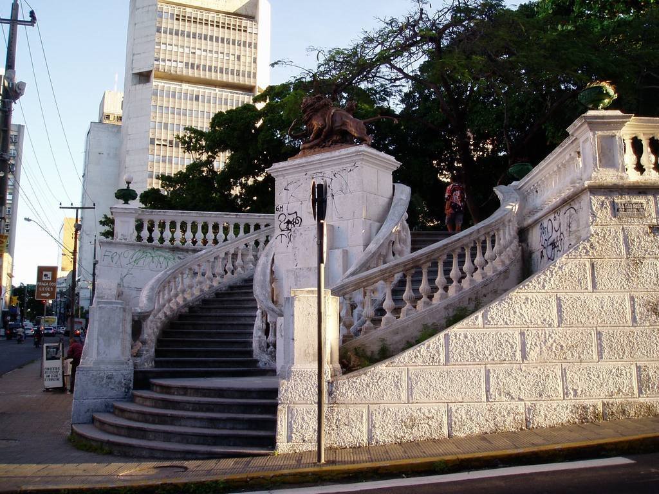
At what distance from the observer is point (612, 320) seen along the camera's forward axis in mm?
7074

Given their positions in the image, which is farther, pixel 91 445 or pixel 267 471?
pixel 91 445

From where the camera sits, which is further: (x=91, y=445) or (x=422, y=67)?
(x=422, y=67)

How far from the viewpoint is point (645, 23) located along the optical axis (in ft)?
58.0

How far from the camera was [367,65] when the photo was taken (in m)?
19.3

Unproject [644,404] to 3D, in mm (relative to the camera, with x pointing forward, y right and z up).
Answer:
(6883, 3436, -1723)

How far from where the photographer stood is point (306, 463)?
6.06 meters

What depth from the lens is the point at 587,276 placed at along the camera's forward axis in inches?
282

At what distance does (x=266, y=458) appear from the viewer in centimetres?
641

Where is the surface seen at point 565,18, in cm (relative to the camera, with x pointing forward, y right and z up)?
(1984, 742, 719)

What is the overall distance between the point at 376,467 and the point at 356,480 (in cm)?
22

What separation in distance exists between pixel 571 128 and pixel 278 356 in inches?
178

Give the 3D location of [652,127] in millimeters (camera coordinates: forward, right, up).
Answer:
(7555, 3872, 1437)

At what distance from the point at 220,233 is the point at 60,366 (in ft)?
17.1

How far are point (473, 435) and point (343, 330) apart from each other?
1997 millimetres

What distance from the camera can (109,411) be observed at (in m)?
9.07

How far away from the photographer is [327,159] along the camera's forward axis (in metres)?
11.1

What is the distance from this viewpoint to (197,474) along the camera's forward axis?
609 cm

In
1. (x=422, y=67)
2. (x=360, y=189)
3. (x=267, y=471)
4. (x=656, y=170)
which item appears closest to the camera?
(x=267, y=471)

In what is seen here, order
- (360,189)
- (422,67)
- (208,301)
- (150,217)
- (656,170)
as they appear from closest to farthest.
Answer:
(656,170) < (360,189) < (208,301) < (150,217) < (422,67)

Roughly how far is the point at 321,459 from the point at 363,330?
2.14 m

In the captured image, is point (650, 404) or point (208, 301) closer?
point (650, 404)

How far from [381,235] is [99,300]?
442 centimetres
